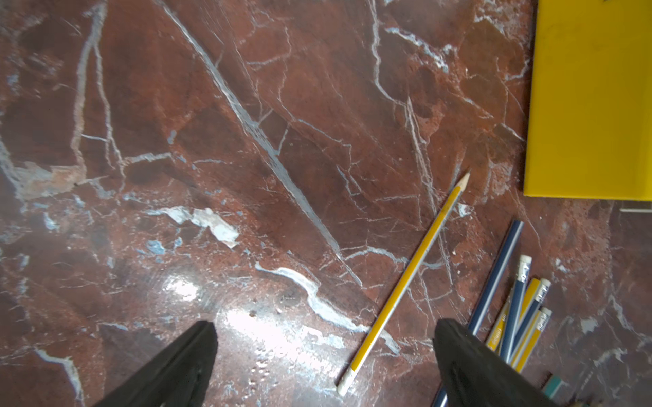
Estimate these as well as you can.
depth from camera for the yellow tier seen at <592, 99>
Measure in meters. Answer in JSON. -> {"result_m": 0.141}
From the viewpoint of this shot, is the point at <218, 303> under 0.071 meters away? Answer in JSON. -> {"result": false}
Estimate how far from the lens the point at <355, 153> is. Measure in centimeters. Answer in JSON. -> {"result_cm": 16.3}
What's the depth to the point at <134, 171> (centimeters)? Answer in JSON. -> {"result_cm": 13.7}
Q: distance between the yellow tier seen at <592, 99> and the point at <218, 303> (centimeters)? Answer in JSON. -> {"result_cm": 26.5}
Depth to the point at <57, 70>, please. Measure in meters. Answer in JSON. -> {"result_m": 0.128}
